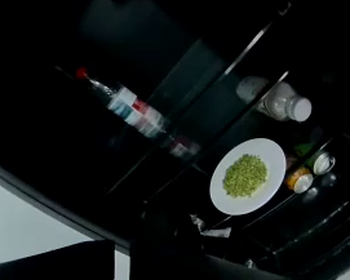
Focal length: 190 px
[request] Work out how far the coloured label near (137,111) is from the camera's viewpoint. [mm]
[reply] 405 millimeters
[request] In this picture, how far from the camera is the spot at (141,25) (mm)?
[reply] 374 millimeters
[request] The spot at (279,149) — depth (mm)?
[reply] 329 millimeters
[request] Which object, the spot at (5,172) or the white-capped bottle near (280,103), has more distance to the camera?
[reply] the white-capped bottle near (280,103)
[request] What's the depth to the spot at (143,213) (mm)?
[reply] 295 millimeters
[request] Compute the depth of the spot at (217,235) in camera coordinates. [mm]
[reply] 378 millimeters
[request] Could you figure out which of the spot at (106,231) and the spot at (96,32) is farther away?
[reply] the spot at (96,32)
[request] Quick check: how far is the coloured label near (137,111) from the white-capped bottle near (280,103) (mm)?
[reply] 269 millimeters
